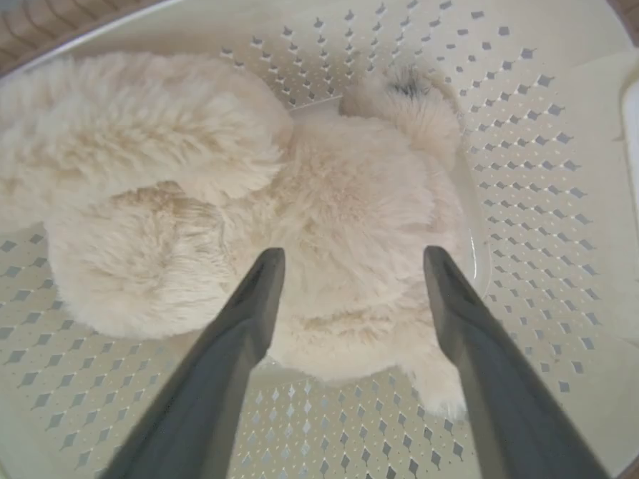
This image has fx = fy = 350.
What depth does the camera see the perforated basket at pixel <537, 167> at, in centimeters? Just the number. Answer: 16.9
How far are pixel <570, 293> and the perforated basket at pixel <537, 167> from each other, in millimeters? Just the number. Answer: 70
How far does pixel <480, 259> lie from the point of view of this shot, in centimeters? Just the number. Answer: 25.3
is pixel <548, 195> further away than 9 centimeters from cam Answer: yes
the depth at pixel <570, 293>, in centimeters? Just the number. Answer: 17.2
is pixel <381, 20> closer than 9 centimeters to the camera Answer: no
